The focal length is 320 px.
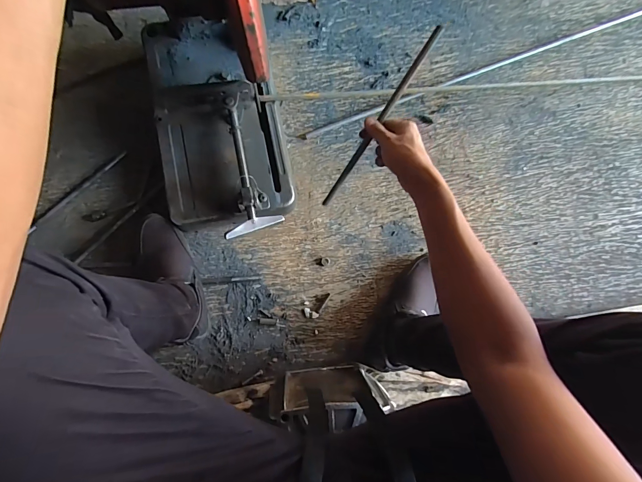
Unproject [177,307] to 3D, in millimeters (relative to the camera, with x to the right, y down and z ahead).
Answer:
(-224, 103, 504)

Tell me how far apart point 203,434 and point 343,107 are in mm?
708

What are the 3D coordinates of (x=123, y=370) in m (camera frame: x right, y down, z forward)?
(-0.156, 0.102, 0.256)

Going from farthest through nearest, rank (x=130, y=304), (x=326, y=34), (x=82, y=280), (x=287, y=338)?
(x=326, y=34), (x=287, y=338), (x=130, y=304), (x=82, y=280)

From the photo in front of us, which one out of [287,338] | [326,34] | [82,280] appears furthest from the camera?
[326,34]

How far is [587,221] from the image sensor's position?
783 millimetres

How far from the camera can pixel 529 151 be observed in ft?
2.619

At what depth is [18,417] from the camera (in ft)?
0.639

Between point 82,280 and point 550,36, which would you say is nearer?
point 82,280

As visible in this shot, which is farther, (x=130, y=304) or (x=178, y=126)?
(x=178, y=126)

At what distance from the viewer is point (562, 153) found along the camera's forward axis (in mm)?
796

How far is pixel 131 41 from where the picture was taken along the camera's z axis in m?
0.761

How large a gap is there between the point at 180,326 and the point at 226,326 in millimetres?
176

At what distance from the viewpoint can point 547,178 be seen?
2.580ft

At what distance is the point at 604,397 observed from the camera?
0.308 meters

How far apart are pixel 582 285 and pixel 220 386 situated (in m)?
0.856

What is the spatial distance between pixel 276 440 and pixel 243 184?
44.1cm

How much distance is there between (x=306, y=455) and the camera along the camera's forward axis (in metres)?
0.355

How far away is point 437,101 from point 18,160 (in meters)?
0.822

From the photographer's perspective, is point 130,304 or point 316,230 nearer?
point 130,304

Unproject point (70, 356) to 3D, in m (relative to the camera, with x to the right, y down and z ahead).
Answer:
(-0.170, 0.078, 0.219)

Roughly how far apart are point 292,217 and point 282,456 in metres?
0.486

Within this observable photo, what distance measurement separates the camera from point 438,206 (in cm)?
39.8
